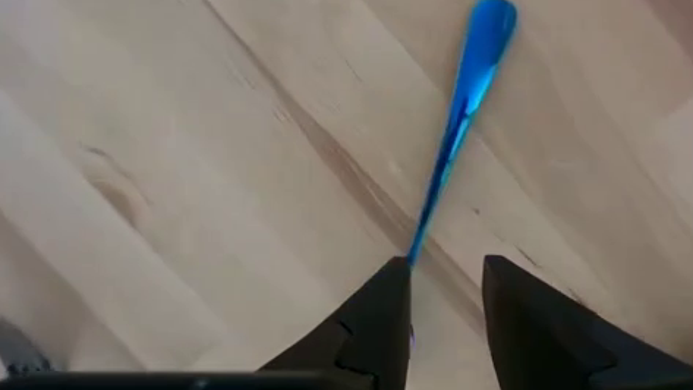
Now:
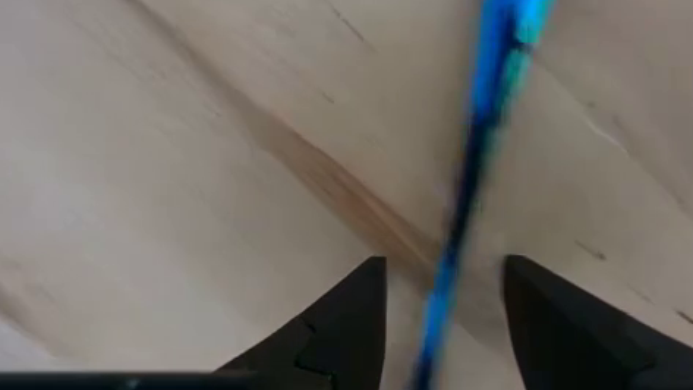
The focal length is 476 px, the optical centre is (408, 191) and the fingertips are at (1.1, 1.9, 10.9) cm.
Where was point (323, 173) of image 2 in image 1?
[342, 163]
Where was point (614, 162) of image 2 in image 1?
[493, 166]
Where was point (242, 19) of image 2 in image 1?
[302, 64]
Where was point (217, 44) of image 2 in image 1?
[288, 77]
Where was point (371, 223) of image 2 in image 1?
[367, 196]
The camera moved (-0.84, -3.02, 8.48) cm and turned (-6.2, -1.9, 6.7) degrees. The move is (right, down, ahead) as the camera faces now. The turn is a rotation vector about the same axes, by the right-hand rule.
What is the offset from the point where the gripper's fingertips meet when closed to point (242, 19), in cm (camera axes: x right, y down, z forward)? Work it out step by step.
Match in image 1: (302, 64)
Lens distortion: small
With the camera's turn undone = (302, 64) rotated by (6.2, 1.9, -6.7) degrees = (298, 21)
Disparity in x = 298 - 242 = 56 px
Pixels from centre = 298 - 408 = -110 px
Depth = (focal length * move right - pixels from centre * move ahead) / disparity = (476 * (-0.84) - (-110) * 8.48) / 56 = (-399.84 - (-932.8)) / 56 = 532.96 / 56 = 9.5 cm
Right of the camera = (x - centre x) * depth / focal length = (242 - 408) * 9.5 / 476 = -3.3 cm
Down from the camera = (y - centre y) * depth / focal length = (19 - 191) * 9.5 / 476 = -3.4 cm
Offset = (right, down, depth) - fingertips = (-3.3, -3.4, 9.5) - (1.1, 1.9, 10.9) = (-4.4, -5.3, -1.4) cm
Is that point where the fingertips would close? no
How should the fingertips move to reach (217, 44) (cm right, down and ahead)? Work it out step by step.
Match in image 1: (288, 77)
Lens distortion: small
With the camera's turn undone = (288, 77) rotated by (6.2, 1.9, -6.7) degrees = (285, 37)
Disparity in x = 285 - 217 = 68 px
Pixels from centre = 285 - 408 = -123 px
Depth = (focal length * move right - pixels from centre * move ahead) / disparity = (476 * (-0.84) - (-123) * 8.48) / 68 = (-399.84 - (-1043.04)) / 68 = 643.2 / 68 = 9.5 cm
Right of the camera = (x - centre x) * depth / focal length = (217 - 408) * 9.5 / 476 = -3.8 cm
Down from the camera = (y - centre y) * depth / focal length = (44 - 191) * 9.5 / 476 = -2.9 cm
Offset = (right, down, depth) - fingertips = (-3.8, -2.9, 9.5) - (1.1, 1.9, 10.9) = (-4.9, -4.8, -1.4) cm
Is that point where the fingertips would close? no
